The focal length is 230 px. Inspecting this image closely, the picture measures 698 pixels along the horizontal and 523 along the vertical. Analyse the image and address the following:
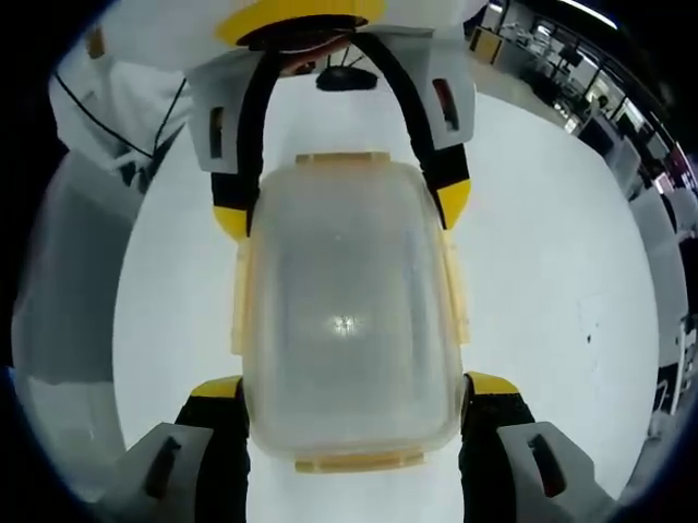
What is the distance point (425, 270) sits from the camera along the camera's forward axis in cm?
14.1

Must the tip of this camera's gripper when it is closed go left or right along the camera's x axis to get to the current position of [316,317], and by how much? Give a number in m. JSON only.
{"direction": "left", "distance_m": 0.033}

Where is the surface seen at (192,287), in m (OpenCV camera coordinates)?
(-0.153, 0.019, 0.180)

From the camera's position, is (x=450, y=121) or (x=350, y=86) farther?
(x=350, y=86)

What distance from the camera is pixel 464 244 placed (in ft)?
0.668

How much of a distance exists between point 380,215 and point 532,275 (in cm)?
18.8

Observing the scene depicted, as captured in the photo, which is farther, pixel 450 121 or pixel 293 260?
pixel 293 260

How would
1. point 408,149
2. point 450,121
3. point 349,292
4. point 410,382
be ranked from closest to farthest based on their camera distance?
1. point 450,121
2. point 410,382
3. point 349,292
4. point 408,149

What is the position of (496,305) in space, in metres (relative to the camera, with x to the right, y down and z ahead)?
(0.134, 0.036, 0.184)

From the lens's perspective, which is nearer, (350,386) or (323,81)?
(350,386)

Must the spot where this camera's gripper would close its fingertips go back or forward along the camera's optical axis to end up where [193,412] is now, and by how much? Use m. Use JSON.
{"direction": "back", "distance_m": 0.069}

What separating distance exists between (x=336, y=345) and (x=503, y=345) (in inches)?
6.12

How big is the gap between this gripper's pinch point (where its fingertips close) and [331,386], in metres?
0.029

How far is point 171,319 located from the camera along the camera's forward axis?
0.169 metres

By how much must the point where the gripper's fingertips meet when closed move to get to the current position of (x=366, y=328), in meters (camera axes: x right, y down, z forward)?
(-0.003, -0.019, 0.006)

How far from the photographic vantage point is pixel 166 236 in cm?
19.8

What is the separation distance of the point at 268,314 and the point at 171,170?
289 millimetres

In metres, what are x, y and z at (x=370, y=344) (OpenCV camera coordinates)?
(0.010, 0.045, 0.130)

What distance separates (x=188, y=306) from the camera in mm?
174

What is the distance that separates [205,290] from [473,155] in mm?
349

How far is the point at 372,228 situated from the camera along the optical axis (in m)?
0.149

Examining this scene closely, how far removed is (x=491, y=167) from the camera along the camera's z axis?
24.7 centimetres

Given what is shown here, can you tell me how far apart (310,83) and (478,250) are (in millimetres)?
382

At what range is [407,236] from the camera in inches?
5.80

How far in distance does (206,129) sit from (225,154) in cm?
1.6

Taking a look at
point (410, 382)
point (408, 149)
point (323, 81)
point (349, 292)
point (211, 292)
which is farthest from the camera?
point (323, 81)

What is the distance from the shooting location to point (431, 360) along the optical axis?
12.3 cm
